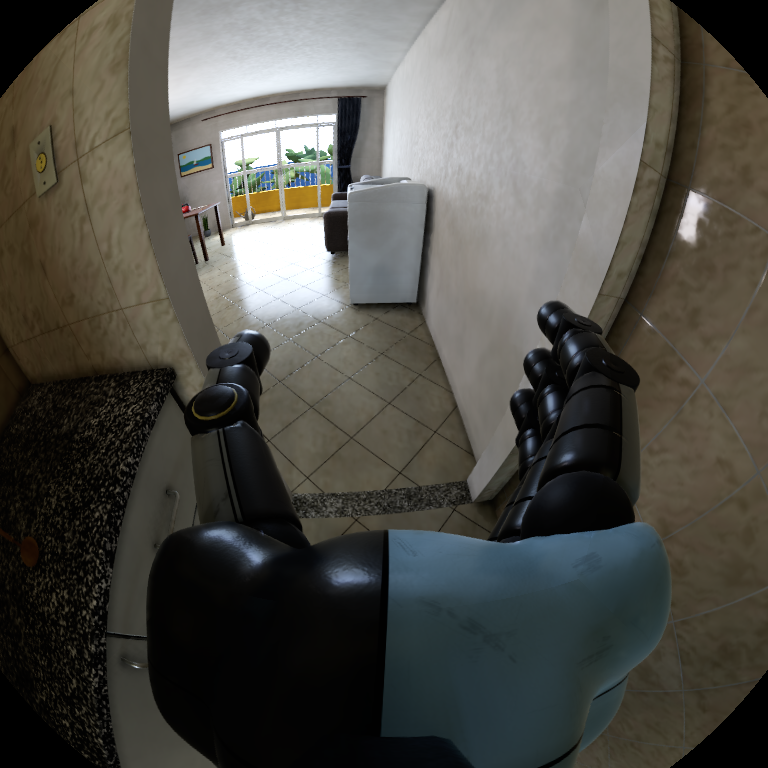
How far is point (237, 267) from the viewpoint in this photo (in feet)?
9.964

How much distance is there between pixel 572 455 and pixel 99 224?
605 millimetres

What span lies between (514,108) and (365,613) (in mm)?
1259

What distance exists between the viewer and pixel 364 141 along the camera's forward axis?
151.39 inches

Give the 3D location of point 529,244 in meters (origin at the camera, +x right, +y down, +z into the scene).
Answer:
(0.476, -0.456, 0.785)

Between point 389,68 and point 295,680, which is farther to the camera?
point 389,68

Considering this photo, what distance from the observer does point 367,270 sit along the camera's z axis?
6.906 feet

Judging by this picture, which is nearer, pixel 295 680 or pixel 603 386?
pixel 295 680

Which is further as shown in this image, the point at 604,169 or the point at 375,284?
the point at 375,284

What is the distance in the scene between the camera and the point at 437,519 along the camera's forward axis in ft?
3.753

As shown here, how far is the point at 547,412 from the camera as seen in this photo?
11.4 centimetres

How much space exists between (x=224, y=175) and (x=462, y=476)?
607.0 centimetres

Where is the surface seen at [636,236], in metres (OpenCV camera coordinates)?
(0.501, -0.292, 0.361)

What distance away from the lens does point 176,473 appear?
493 mm

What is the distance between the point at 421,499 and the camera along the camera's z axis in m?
1.212

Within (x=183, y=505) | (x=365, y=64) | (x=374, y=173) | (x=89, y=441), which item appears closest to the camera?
(x=89, y=441)

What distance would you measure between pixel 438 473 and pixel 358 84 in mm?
5427

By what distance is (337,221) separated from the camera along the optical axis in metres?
2.884

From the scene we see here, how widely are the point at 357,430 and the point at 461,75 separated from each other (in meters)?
2.046

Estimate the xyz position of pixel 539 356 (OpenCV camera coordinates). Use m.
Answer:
(0.087, -0.015, 0.145)

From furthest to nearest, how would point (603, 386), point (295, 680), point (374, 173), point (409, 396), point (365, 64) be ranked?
1. point (374, 173)
2. point (365, 64)
3. point (409, 396)
4. point (603, 386)
5. point (295, 680)

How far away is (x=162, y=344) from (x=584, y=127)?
43.18 inches

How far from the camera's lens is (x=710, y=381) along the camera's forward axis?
26.9cm
